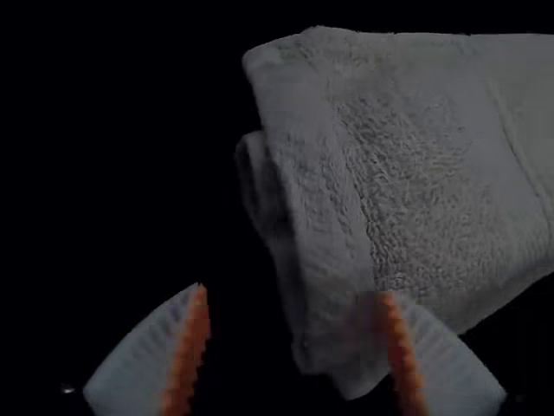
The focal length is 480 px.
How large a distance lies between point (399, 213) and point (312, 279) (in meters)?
0.029

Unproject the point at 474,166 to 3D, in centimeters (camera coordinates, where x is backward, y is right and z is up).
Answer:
(-13.1, 5.1, 1.5)

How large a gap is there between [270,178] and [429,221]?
4.3cm

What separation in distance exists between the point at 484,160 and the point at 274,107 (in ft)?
0.210

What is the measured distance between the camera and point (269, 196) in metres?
0.118

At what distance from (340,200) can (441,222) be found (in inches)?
1.17

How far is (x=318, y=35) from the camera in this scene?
0.423 ft

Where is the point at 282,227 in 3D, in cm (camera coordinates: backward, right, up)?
(-11.8, -0.4, -0.3)

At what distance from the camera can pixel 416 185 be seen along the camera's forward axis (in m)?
0.124

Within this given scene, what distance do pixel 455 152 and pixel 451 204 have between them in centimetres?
1.6

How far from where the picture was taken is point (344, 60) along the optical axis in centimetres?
13.0

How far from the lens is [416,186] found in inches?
4.90

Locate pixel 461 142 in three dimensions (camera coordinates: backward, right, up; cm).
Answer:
(-13.1, 4.8, 2.2)

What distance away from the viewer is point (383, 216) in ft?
0.393

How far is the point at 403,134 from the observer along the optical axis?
4.99 inches

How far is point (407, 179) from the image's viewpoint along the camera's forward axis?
124 mm

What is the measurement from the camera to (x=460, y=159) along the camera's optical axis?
5.10 inches
